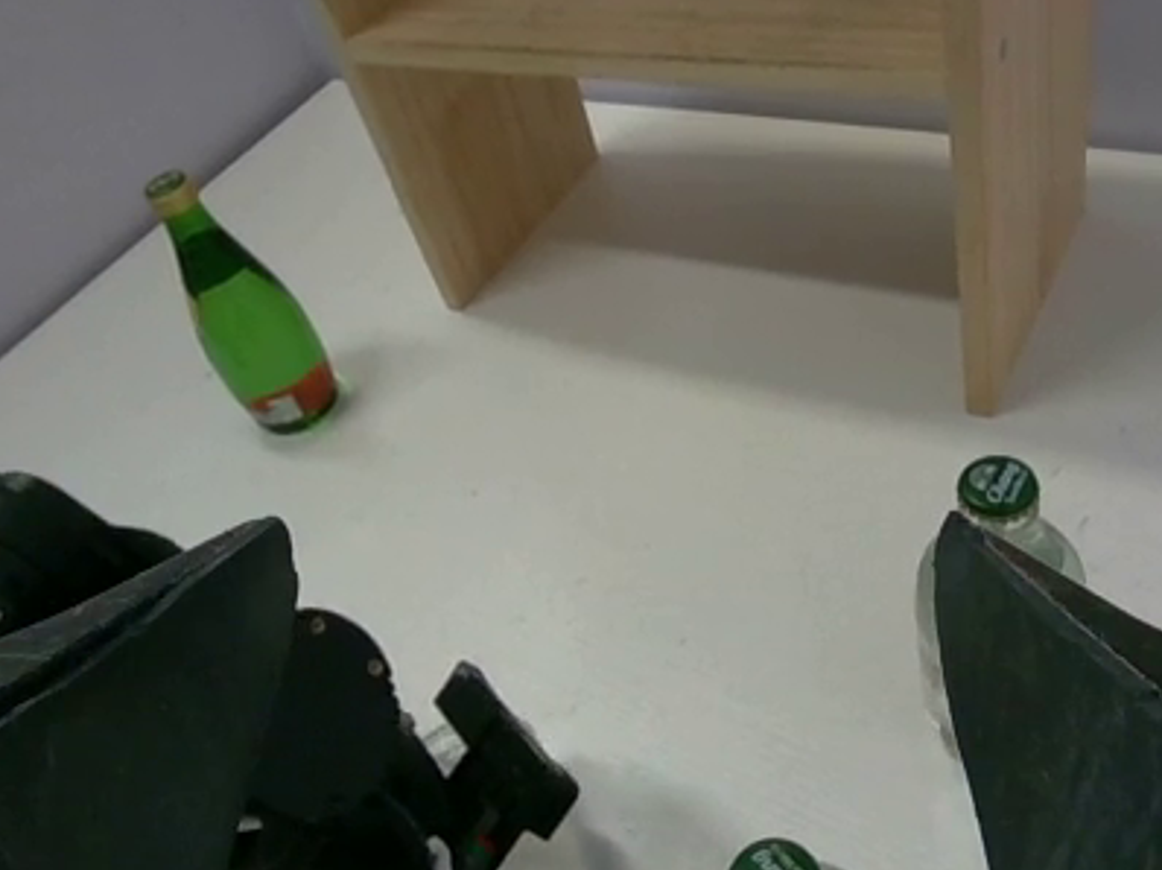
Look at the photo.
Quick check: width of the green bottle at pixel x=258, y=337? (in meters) 0.056 meters
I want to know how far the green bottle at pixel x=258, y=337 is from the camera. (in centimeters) 72.5 centimeters
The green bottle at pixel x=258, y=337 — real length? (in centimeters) 18.2 centimeters
